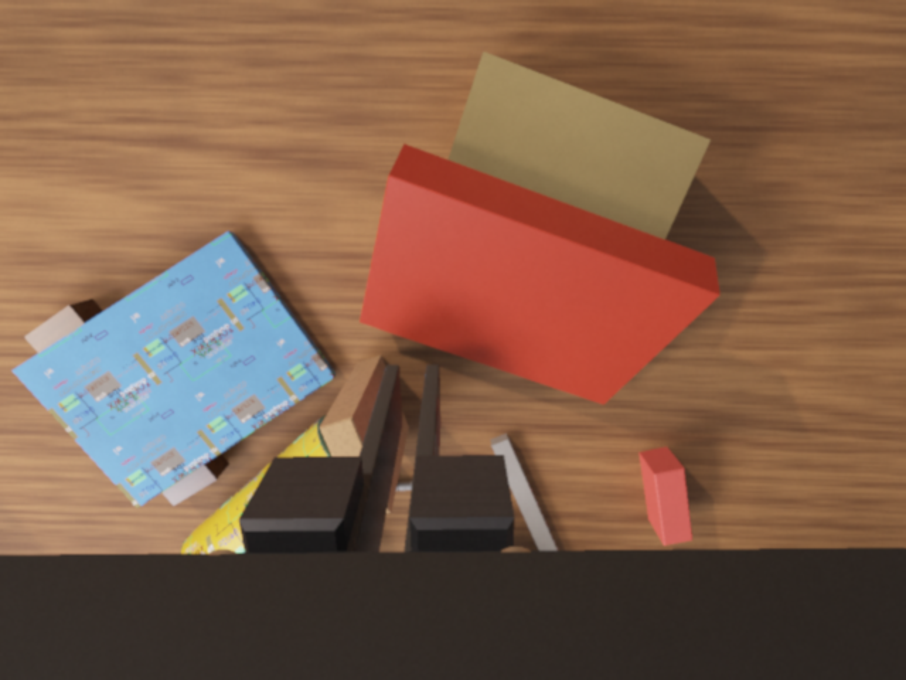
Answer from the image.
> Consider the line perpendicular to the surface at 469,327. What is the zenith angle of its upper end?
37°
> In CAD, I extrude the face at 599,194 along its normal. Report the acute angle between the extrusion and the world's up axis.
0°
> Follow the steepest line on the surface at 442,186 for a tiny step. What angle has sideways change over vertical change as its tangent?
38°
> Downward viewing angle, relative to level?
74°
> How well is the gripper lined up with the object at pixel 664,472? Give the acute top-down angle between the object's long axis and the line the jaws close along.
78°
